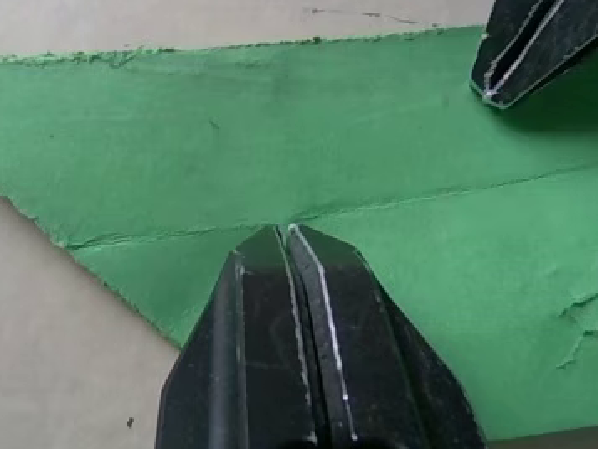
Q1. Pick the farther one: the spot at pixel 307,242 or the spot at pixel 253,27.
A1. spot at pixel 253,27

Q2. The spot at pixel 508,14 — depth in cm? Digits only.
A2. 11.0

Q3. Need depth of the spot at pixel 563,91 from the camera. (in cm) Digits only.
A3. 12.3

Q4. From the camera, how far is the spot at pixel 449,114 in cm? Digits only.
A4. 11.5

Q5. Estimate how far from the lens the spot at pixel 424,143 is. (in cm) Digits only.
A5. 11.3

Q6. In this photo, does the spot at pixel 176,329 lie less than 14 centimeters from the point the shot was taken from? Answer yes or no.
A6. yes

